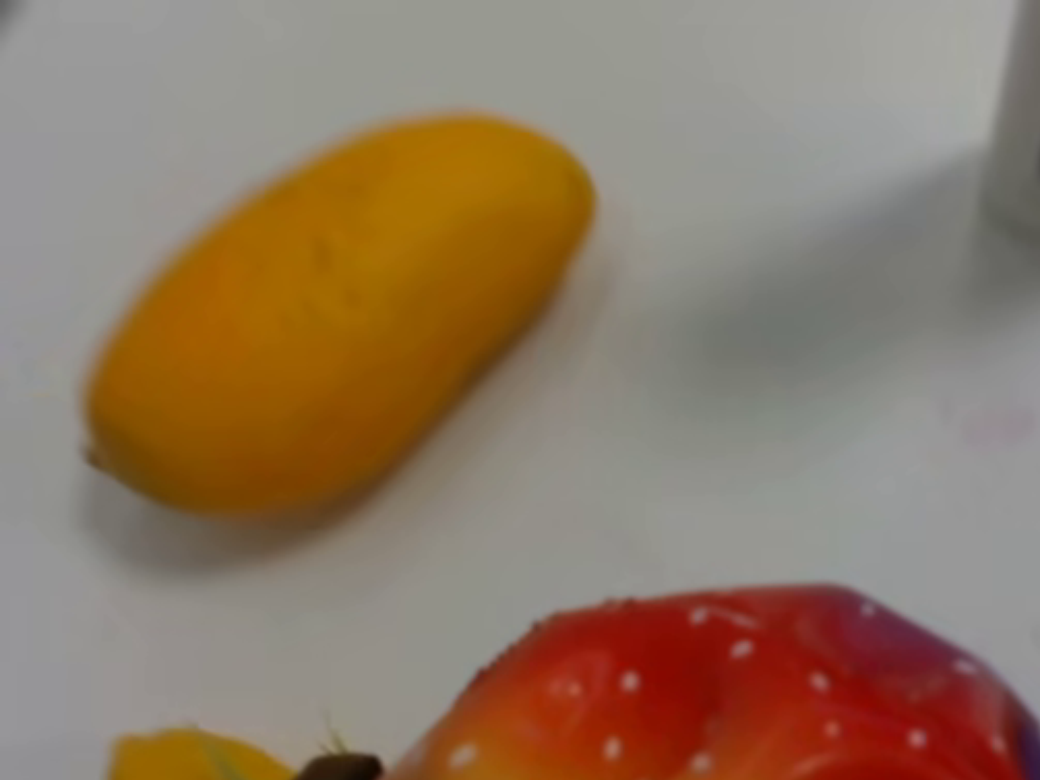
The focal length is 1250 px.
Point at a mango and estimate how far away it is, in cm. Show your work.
Location: (331, 311)
Endpoints: (151, 495), (519, 126)
Apparent size = √((519 - 151)² + (495 - 126)²) = 521 px
Physical size ≈ 10.8 cm
Depth = focal length × physical size / apparent size = 1250 × 10.8 / 521 = 25.9 cm
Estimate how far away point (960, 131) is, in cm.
30.4
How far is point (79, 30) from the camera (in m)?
0.37
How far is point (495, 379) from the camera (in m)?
0.30
